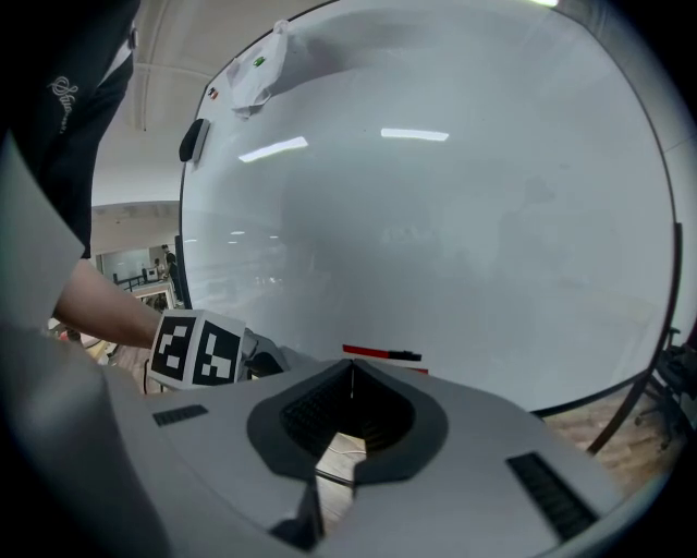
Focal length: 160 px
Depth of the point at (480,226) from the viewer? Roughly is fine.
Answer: approximately 12 cm
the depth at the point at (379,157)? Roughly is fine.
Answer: approximately 14 cm
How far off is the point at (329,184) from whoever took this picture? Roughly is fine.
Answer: approximately 17 cm
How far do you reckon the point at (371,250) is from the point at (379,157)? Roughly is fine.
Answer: approximately 10 cm
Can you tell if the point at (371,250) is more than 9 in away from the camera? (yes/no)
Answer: no
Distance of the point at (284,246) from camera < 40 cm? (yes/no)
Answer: yes
